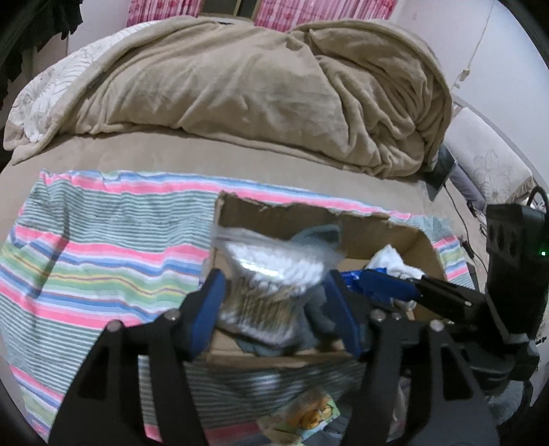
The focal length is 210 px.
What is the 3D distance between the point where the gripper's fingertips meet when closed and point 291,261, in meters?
0.02

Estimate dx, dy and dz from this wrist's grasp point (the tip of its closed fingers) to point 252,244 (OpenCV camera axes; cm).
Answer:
(-1.3, -2.0, 0.1)

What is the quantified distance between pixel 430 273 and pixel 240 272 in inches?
9.18

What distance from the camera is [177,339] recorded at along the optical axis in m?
0.07

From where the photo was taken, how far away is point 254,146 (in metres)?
0.38

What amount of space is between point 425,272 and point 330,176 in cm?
26.2

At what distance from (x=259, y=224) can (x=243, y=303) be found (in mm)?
79

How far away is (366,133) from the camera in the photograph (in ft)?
1.29

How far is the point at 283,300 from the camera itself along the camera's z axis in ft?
0.41

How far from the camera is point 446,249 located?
13.42 inches

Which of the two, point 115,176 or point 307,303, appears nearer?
point 307,303

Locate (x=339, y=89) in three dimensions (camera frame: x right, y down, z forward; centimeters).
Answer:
(14.0, -28.1, 36.5)

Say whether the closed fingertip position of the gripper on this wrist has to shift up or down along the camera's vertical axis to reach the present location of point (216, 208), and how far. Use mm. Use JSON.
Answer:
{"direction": "up", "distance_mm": 45}

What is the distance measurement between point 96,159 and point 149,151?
10.3 centimetres

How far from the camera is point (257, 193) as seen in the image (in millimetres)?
250

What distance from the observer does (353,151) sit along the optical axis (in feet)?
1.37

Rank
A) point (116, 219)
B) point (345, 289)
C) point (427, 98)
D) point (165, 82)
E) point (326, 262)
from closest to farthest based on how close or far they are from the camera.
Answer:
point (345, 289)
point (326, 262)
point (116, 219)
point (165, 82)
point (427, 98)

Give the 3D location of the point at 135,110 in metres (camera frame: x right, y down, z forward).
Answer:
(-0.249, -0.203, 0.282)

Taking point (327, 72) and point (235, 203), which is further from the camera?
point (327, 72)

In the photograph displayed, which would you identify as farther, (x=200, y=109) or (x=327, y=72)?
(x=327, y=72)

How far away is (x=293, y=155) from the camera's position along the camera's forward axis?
403 mm

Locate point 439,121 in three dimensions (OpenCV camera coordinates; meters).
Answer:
(0.464, -0.280, 0.400)

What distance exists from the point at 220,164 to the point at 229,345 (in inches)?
10.60

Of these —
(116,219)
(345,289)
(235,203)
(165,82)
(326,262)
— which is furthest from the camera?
(165,82)

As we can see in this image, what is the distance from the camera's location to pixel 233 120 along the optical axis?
0.34 metres

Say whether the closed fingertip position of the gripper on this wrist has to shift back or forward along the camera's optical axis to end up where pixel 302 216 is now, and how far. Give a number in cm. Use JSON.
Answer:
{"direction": "forward", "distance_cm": 5.8}

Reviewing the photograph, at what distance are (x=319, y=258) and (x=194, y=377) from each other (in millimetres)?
129
